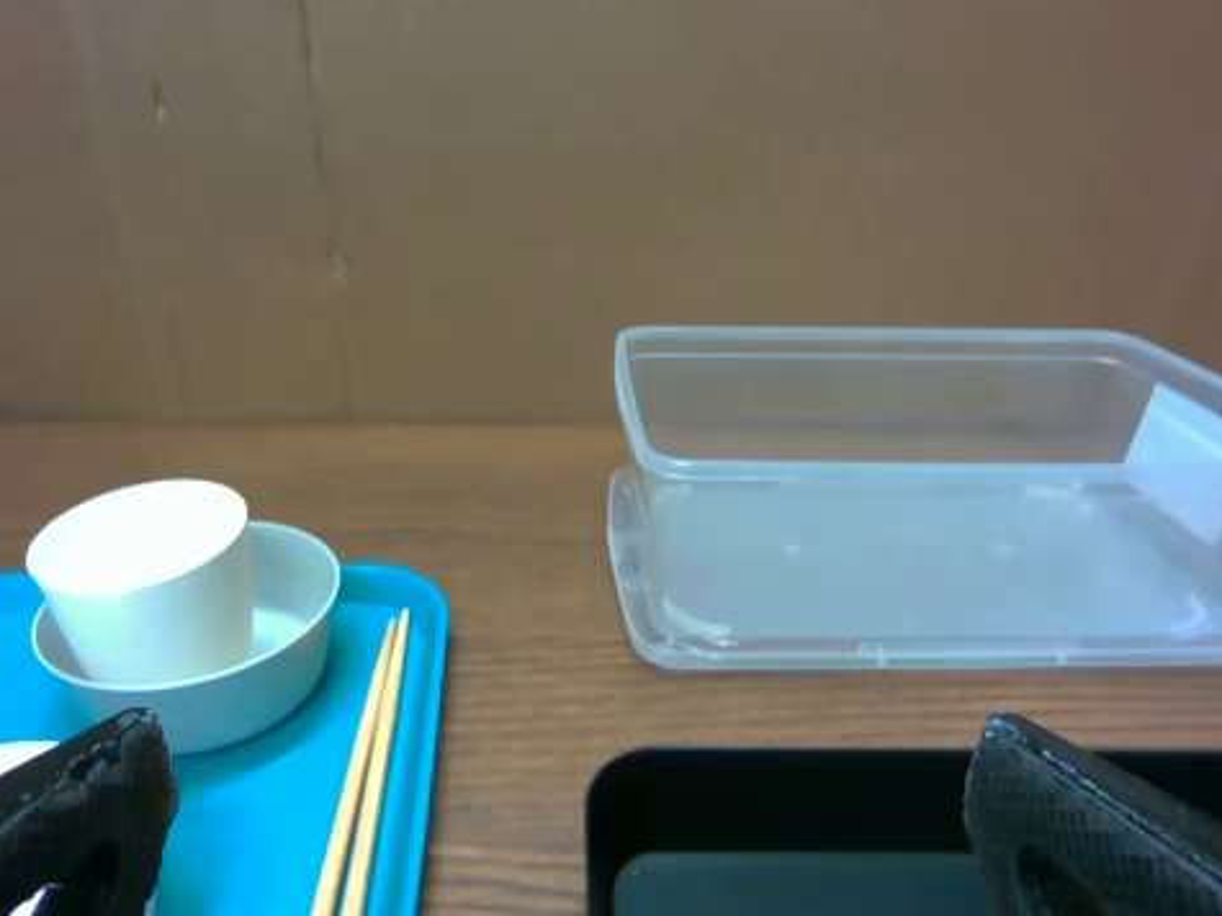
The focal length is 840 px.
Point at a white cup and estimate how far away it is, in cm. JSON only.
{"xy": [142, 557], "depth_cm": 31.5}
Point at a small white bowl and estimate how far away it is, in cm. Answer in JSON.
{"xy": [217, 708], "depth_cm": 32.0}
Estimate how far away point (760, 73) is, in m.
0.534
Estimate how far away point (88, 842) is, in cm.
7.9
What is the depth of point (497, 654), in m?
0.396
